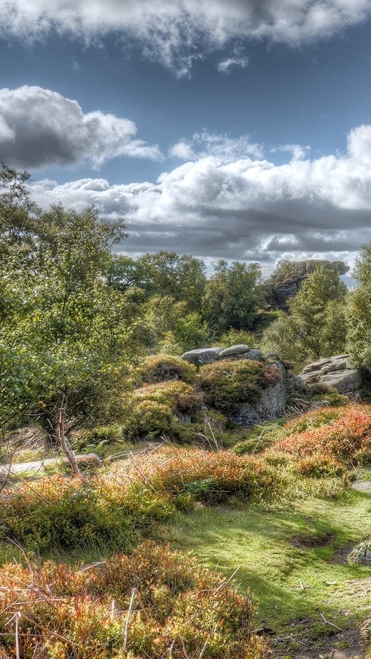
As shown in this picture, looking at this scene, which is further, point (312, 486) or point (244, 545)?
point (312, 486)

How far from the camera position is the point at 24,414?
30.2ft

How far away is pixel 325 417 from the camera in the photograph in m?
16.6

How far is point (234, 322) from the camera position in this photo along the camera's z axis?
6325 cm

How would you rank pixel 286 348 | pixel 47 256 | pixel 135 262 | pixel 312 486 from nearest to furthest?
pixel 312 486 < pixel 47 256 < pixel 286 348 < pixel 135 262

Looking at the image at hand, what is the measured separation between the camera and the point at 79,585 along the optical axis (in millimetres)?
5142

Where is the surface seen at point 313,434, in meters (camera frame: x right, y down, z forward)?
(3.78, 3.10, 13.66)

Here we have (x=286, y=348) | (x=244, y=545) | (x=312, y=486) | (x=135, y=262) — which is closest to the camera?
(x=244, y=545)

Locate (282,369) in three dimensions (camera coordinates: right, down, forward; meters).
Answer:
(5.48, 2.23, 25.54)

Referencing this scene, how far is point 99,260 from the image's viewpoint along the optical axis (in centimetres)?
2543

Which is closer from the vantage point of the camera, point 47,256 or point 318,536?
point 318,536

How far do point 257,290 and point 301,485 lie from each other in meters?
59.2

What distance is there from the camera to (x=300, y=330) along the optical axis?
148 ft

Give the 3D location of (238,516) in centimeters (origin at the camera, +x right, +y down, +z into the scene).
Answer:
(100, 354, 890)

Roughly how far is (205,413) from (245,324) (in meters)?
43.8

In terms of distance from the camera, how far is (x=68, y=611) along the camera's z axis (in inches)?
174

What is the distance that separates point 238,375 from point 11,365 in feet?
55.4

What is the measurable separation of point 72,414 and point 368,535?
315 inches

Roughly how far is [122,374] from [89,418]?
1.69m

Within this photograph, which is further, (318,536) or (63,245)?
(63,245)

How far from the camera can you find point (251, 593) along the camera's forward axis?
567cm

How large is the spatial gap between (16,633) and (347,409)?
1631 centimetres

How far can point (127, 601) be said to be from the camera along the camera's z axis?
501 centimetres
